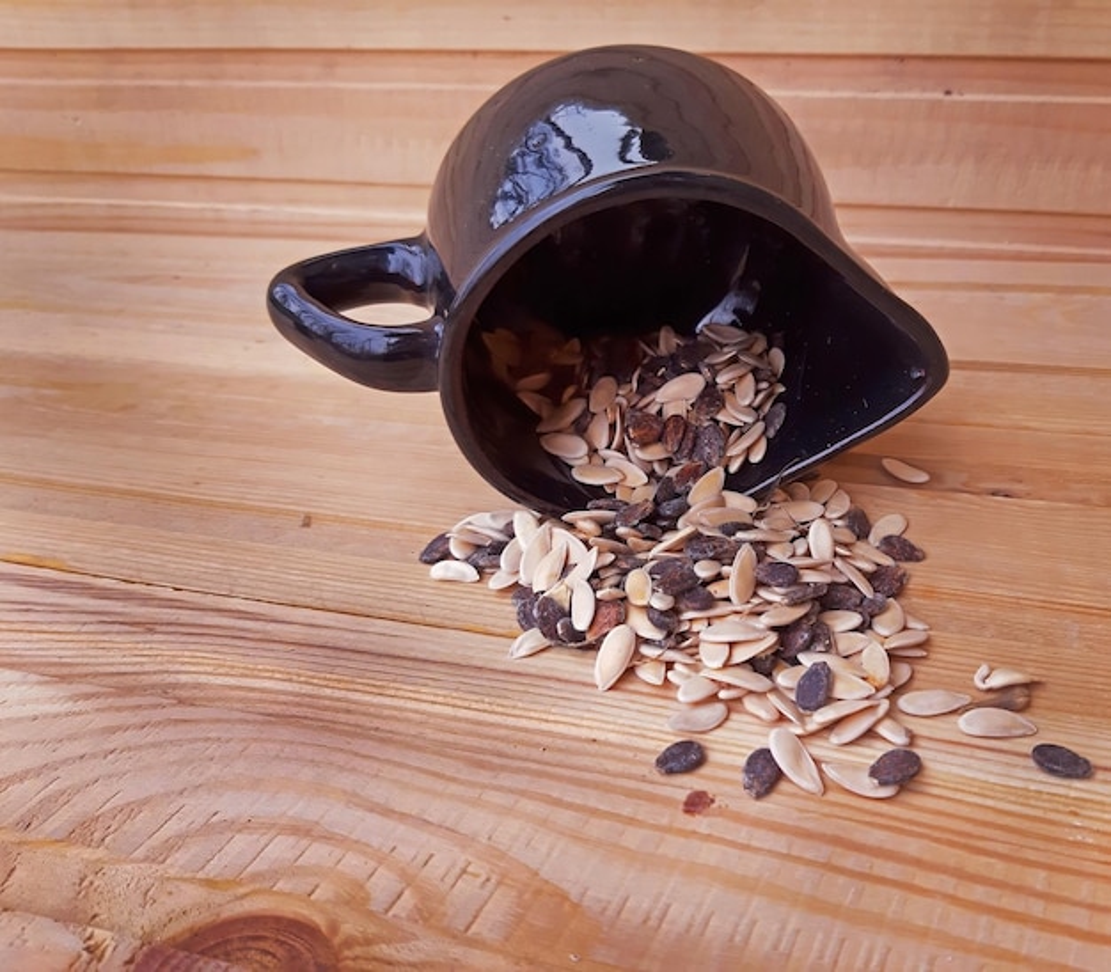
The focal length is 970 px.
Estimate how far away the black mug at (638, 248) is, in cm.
18.7
